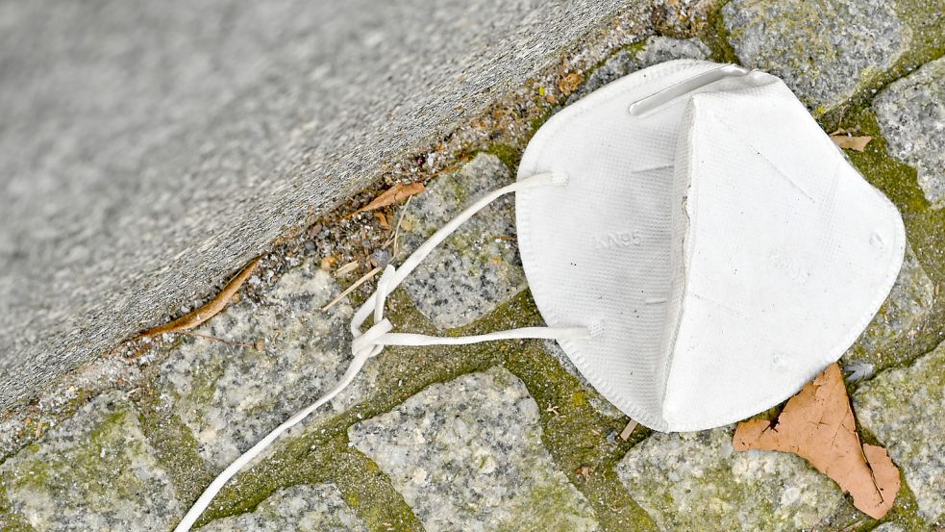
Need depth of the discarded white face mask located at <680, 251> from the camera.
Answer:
Approximately 0.370 m.
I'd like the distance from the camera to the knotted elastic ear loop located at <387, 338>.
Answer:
It's roughly 0.403 m from the lens.
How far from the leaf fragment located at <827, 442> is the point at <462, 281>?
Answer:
I get 0.169 m.
